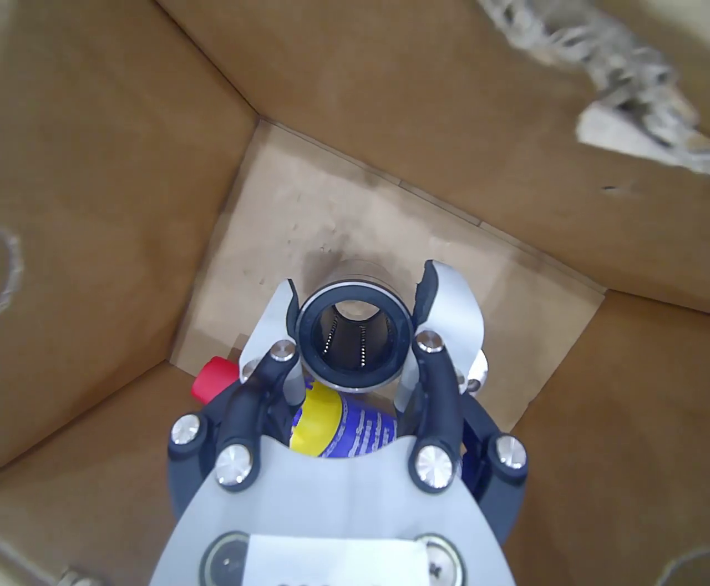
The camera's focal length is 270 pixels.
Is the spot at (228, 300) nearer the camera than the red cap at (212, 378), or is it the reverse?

the red cap at (212, 378)

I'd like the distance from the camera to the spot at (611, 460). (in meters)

approx. 0.127 meters

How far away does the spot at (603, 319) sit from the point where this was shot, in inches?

approx. 6.9 inches

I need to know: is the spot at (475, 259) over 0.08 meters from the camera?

yes

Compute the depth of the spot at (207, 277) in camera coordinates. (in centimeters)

approx. 21.2 centimeters

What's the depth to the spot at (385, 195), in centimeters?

approx. 19.1 centimeters

